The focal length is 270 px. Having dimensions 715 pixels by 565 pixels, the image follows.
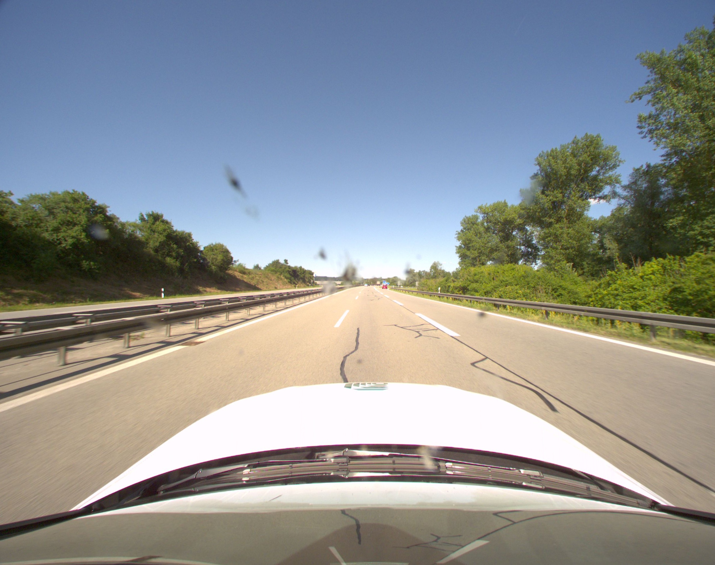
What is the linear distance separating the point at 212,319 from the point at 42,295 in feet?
64.5

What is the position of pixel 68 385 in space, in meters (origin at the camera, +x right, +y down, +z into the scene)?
(-4.59, 1.61, 4.17)

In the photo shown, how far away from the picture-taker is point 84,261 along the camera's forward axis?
82.2 ft

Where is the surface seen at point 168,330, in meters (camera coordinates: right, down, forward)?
(-6.38, 1.60, 8.82)

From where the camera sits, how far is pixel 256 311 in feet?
49.4

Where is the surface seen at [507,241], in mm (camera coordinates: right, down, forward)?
(42717, -11511, 78650)

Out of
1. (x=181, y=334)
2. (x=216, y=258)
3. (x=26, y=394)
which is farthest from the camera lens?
(x=216, y=258)

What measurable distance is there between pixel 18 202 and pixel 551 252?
8476 centimetres

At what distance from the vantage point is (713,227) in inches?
1076

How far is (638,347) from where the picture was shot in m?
6.23

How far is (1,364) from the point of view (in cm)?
496

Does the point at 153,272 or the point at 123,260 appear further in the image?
the point at 153,272

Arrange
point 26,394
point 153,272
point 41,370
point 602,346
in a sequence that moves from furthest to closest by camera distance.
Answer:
1. point 153,272
2. point 602,346
3. point 41,370
4. point 26,394

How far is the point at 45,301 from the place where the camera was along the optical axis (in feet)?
64.9

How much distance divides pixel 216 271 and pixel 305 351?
1798 inches

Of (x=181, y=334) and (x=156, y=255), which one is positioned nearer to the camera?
(x=181, y=334)

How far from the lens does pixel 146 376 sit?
178 inches

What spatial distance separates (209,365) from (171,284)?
3582cm

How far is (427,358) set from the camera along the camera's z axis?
213 inches

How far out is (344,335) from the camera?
25.8ft

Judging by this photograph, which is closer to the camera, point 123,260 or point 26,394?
point 26,394

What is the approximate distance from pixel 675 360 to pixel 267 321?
11.6 meters

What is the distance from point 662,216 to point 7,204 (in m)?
84.5
